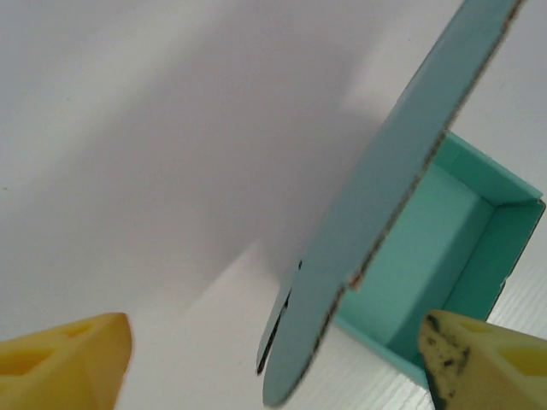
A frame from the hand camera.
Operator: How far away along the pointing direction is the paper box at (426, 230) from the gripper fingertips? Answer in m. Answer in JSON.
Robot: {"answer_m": 0.149}
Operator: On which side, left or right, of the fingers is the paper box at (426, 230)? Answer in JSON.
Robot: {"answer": "right"}
